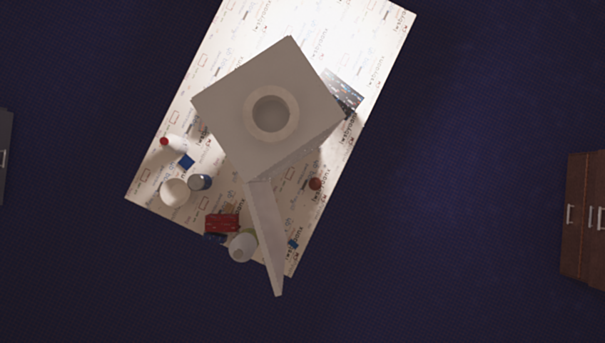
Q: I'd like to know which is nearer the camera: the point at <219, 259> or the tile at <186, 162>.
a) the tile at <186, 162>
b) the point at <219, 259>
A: a
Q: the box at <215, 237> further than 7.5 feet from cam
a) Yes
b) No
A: b
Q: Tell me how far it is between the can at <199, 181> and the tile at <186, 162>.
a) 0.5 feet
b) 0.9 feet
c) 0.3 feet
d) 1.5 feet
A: a
